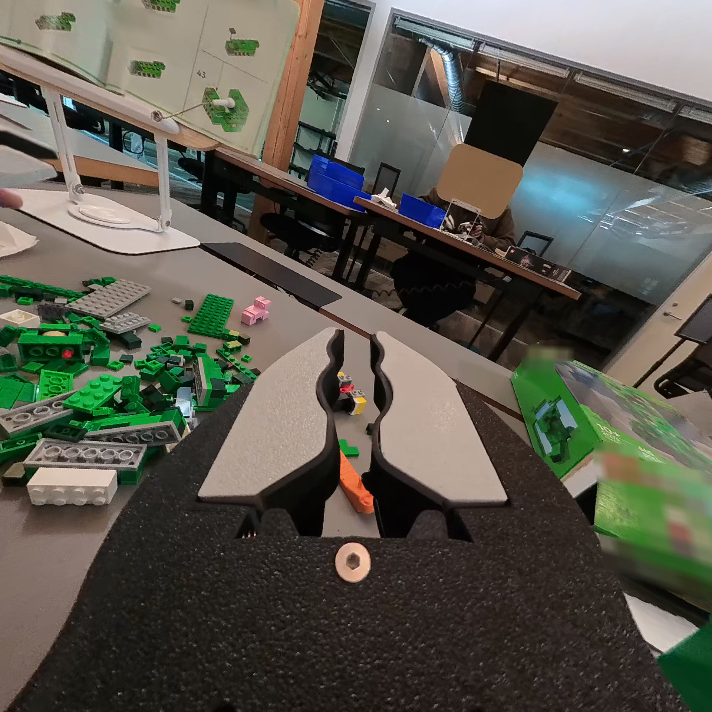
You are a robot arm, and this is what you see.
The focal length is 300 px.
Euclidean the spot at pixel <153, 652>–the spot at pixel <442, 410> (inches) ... 2.9
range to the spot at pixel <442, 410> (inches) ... 3.3
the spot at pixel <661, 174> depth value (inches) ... 107.7
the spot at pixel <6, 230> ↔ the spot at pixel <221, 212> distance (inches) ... 89.8
